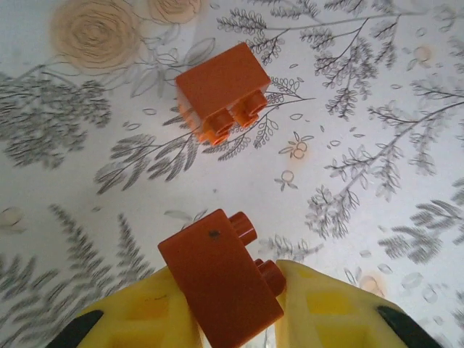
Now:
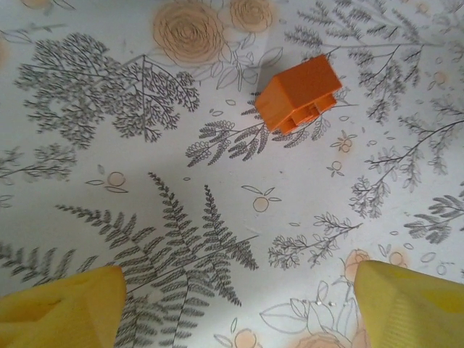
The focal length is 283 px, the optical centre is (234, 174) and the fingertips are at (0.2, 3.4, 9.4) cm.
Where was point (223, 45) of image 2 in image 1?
[139, 43]
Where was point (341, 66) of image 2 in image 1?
[291, 52]
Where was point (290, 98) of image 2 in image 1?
[196, 105]
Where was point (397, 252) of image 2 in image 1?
[370, 277]
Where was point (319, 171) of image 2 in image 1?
[264, 185]
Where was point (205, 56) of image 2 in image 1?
[117, 59]
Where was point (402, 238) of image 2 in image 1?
[376, 259]
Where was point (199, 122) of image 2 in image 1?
[110, 140]
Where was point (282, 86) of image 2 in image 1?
[184, 91]
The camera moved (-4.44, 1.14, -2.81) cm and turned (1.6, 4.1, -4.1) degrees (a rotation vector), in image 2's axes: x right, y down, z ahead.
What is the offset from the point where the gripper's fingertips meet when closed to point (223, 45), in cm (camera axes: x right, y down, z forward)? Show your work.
Match in image 1: (139, 43)
Lens distortion: small
With the camera's turn undone = (139, 43) rotated by (-1.6, -4.1, 4.1) degrees = (127, 42)
Shift in x = 127 - 223 = -96 px
Pixels from centre = 127 - 234 = -107 px
Depth = (focal length * move right - pixels from centre * move ahead) / shift = (283 * (-4.44) - (-107) * (-2.81)) / (-96) = (-1256.52 - 300.67) / (-96) = -1557.19 / (-96) = 16.2 cm
Right of the camera = (x - centre x) * depth / focal length = (223 - 234) * 16.2 / 283 = -0.6 cm
Down from the camera = (y - centre y) * depth / focal length = (45 - 174) * 16.2 / 283 = -7.4 cm
Offset = (right, down, depth) - fingertips = (-0.6, -7.4, 16.2) - (0.2, 3.4, 9.4) = (-0.8, -10.8, 6.8) cm
Is that point where the fingertips would close? no
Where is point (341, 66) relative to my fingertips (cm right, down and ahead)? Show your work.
Match in image 1: (291, 52)
Lens distortion: small
With the camera's turn undone = (291, 52) rotated by (-1.6, -4.1, 4.1) degrees = (278, 66)
Shift in x = 278 - 341 = -63 px
Pixels from centre = 278 - 234 = 44 px
Depth = (focal length * move right - pixels from centre * move ahead) / shift = (283 * (-4.44) - 44 * (-2.81)) / (-63) = (-1256.52 - (-123.64)) / (-63) = -1132.88 / (-63) = 18.0 cm
Right of the camera = (x - centre x) * depth / focal length = (341 - 234) * 18.0 / 283 = 6.8 cm
Down from the camera = (y - centre y) * depth / focal length = (66 - 174) * 18.0 / 283 = -6.9 cm
Offset = (right, down, depth) - fingertips = (6.8, -6.9, 18.0) - (0.2, 3.4, 9.4) = (6.6, -10.3, 8.6) cm
Is that point where the fingertips would close? no
